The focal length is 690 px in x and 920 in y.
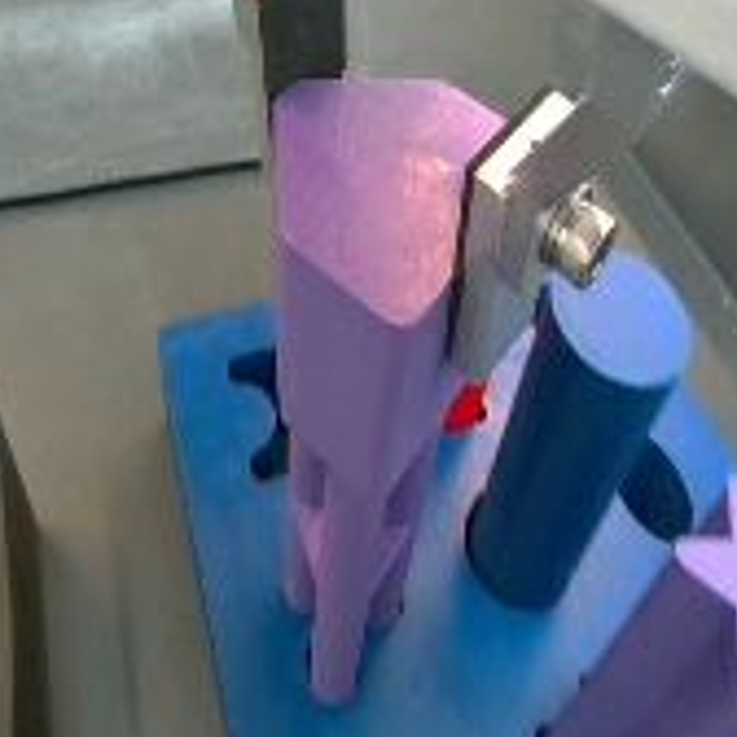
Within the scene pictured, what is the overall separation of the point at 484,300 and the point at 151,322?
0.937 feet

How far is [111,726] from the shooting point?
26.5 centimetres

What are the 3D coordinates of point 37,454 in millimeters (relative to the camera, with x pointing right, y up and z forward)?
(-157, -30, 320)

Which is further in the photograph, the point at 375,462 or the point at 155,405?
the point at 155,405

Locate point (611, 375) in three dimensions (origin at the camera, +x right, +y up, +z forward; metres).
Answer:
(0.064, -0.001, 0.182)

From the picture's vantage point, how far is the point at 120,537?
0.305 meters

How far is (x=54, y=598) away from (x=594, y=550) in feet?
0.735

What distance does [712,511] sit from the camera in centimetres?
17.3

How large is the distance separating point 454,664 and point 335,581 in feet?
0.253

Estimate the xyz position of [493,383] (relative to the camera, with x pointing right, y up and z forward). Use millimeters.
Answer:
(56, -5, 309)

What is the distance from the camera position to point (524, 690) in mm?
241

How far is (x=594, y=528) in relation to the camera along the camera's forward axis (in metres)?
0.227

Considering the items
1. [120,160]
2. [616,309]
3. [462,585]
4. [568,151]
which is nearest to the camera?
[568,151]

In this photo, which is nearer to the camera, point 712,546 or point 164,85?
point 712,546

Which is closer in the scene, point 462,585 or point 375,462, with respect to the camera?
point 375,462

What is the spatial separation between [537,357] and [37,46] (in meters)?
0.338

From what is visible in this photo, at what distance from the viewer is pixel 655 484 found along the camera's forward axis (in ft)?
1.015

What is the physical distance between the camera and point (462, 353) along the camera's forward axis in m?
0.127

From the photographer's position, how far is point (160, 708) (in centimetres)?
27.1

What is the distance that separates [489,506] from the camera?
24.6cm

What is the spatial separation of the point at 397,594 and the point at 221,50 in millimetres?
300

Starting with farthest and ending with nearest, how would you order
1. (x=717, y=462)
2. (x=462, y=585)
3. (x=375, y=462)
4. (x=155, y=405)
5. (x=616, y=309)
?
1. (x=155, y=405)
2. (x=717, y=462)
3. (x=462, y=585)
4. (x=616, y=309)
5. (x=375, y=462)

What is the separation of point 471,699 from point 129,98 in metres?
0.325
